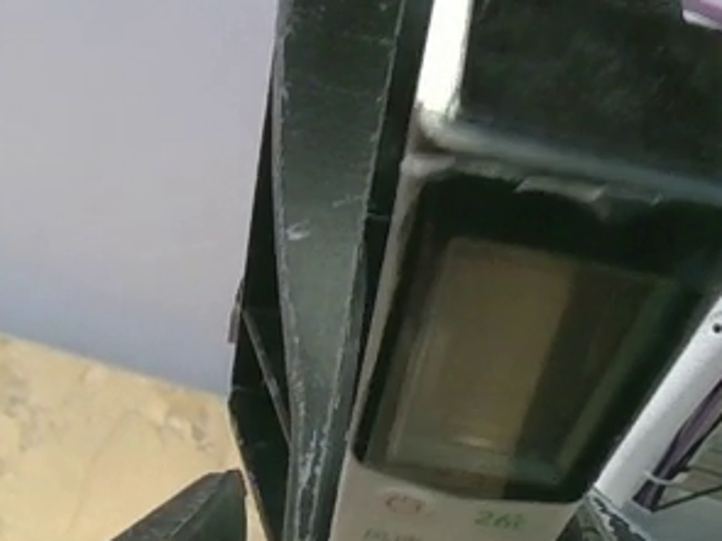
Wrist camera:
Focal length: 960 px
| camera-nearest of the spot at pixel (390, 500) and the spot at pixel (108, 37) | the spot at pixel (390, 500) |
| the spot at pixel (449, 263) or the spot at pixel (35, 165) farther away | the spot at pixel (35, 165) |
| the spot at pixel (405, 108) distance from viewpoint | 7 inches |
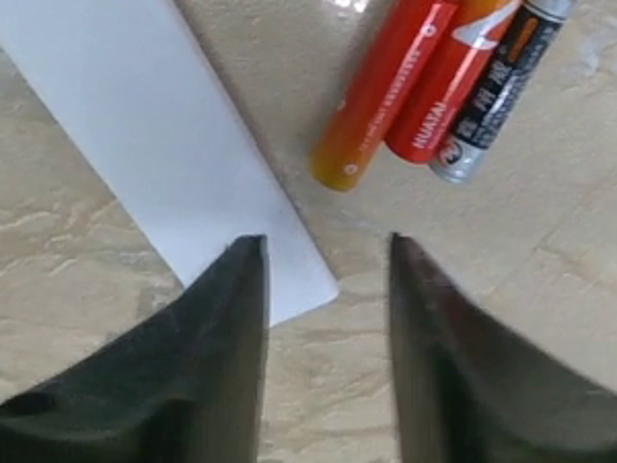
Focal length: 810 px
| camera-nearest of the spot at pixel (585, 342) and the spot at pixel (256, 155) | the spot at pixel (256, 155) |
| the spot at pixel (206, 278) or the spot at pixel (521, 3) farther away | the spot at pixel (521, 3) |
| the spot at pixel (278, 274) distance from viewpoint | 7 inches |
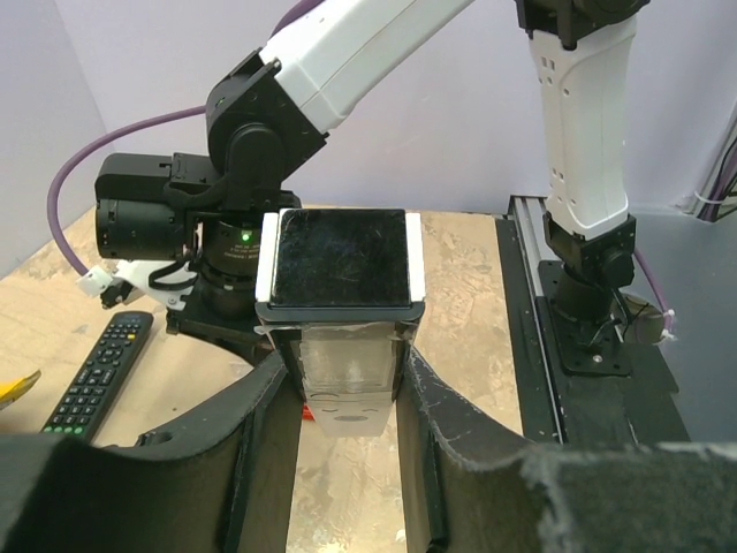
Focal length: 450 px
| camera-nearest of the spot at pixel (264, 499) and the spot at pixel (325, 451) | the spot at pixel (264, 499) |
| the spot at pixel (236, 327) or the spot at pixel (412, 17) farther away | the spot at pixel (236, 327) |
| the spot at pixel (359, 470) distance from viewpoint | 16 inches |
